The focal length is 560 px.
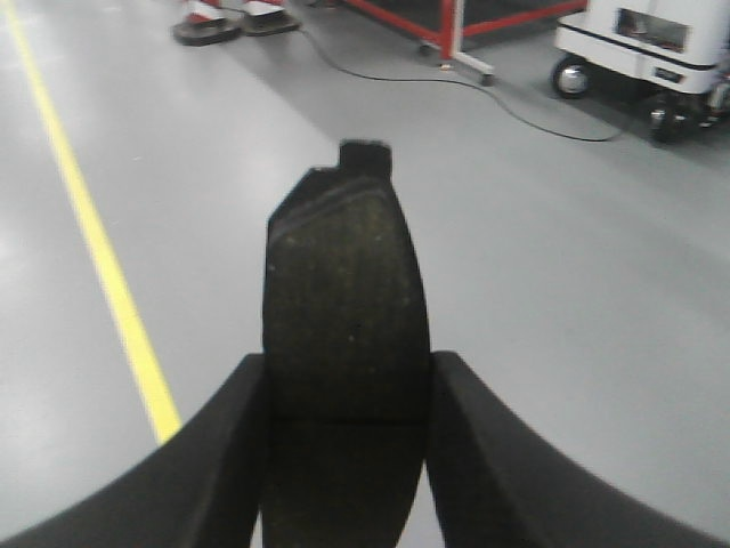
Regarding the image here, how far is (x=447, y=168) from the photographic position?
7.203 ft

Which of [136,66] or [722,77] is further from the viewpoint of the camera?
[136,66]

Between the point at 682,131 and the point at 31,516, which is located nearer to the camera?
the point at 31,516

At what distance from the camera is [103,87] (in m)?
2.896

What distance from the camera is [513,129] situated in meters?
2.436

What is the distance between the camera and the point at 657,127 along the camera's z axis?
227.2cm

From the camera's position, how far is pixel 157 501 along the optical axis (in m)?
0.071

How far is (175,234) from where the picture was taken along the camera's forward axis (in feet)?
6.155

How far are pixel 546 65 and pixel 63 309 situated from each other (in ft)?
8.363

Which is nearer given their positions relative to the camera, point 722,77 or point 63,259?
point 63,259

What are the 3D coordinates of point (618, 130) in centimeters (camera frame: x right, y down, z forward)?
(112.4, -50.5, 238.4)

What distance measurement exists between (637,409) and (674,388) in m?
0.124

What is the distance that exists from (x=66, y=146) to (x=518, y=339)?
199.3 centimetres

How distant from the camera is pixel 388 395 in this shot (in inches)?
4.52

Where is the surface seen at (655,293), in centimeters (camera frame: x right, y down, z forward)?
(86.1, 12.3, 160.7)

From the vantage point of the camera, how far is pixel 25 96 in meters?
2.820

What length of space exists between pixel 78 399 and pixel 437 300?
0.956 m

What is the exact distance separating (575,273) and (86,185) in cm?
176.0

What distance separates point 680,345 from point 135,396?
1371 millimetres

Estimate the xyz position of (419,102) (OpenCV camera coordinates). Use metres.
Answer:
(0.321, -0.706, 2.680)

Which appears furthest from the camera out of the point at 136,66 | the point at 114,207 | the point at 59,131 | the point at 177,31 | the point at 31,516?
the point at 177,31

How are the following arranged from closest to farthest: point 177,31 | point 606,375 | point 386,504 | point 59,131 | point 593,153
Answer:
point 386,504, point 606,375, point 593,153, point 59,131, point 177,31

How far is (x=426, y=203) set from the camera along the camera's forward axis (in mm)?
2000
